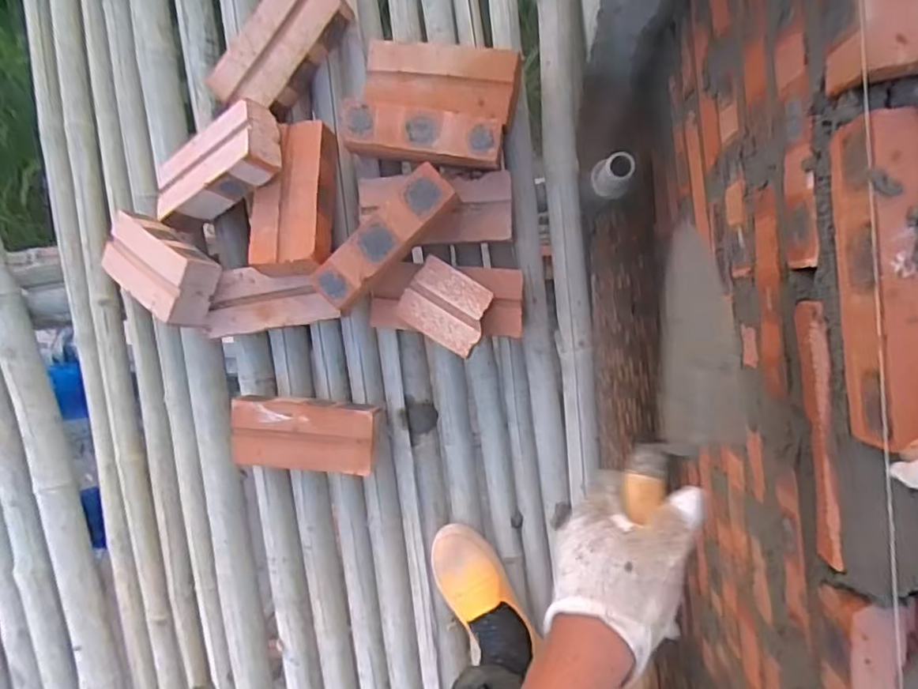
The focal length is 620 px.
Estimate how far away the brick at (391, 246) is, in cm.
77.8
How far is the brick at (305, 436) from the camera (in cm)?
89.7
